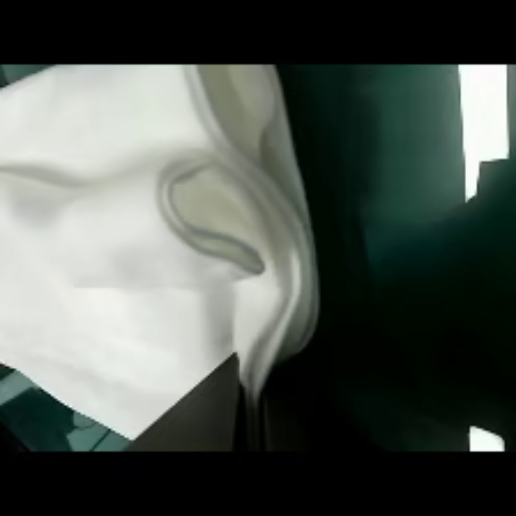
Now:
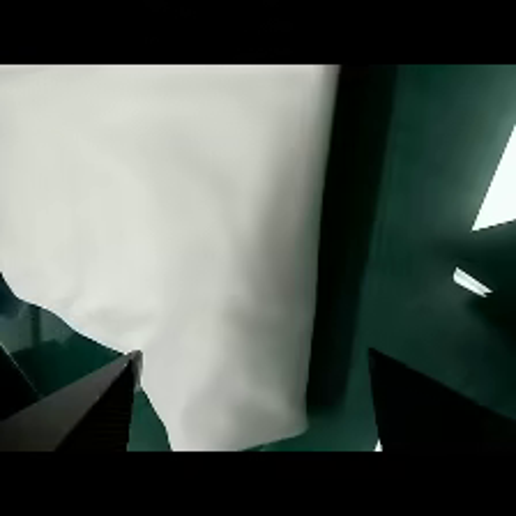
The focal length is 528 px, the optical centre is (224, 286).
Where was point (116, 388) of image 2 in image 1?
on the gripper
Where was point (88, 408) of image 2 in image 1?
on the gripper
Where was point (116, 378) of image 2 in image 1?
on the gripper
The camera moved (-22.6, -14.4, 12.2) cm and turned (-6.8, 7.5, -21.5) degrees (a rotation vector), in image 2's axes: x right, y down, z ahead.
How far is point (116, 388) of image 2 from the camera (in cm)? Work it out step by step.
In image 1: it moves with the camera, so can't triangulate
Estimated depth ≈ 14.1 cm
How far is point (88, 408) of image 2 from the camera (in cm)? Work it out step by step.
In image 1: it moves with the camera, so can't triangulate
Estimated depth ≈ 12.4 cm
